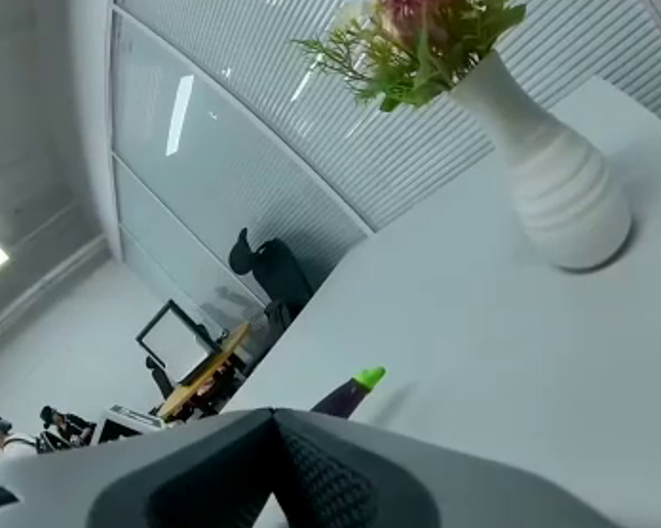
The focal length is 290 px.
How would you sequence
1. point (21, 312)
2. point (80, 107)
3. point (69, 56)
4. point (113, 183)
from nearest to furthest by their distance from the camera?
point (69, 56), point (80, 107), point (113, 183), point (21, 312)

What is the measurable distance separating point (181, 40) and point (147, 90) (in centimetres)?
46.4

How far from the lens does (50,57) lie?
1.391 meters

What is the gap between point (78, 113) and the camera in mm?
1681

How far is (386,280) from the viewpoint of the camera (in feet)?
2.159

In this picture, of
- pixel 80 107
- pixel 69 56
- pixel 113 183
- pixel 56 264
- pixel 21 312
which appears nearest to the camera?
pixel 69 56

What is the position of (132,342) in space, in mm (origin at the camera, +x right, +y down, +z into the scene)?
(-2768, 1121, 3346)

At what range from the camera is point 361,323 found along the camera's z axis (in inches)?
22.86

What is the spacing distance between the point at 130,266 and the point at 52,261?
123.5 cm

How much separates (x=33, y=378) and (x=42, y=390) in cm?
21.7

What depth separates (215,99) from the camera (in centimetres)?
109.9

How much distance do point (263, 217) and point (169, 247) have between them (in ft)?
4.729

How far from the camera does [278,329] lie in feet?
4.581

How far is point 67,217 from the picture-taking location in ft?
9.939

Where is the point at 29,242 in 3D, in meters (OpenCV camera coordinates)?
(-4.003, -0.342, 2.588)

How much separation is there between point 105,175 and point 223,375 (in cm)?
222.9

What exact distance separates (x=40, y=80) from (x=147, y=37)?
2130mm

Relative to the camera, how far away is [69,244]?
321.2cm

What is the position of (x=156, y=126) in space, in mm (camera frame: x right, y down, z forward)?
(-993, -831, 1401)

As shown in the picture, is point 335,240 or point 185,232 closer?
point 335,240

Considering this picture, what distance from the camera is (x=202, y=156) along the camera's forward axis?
4.553 ft

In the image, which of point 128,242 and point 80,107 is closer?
point 80,107

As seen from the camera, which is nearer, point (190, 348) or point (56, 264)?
point (190, 348)
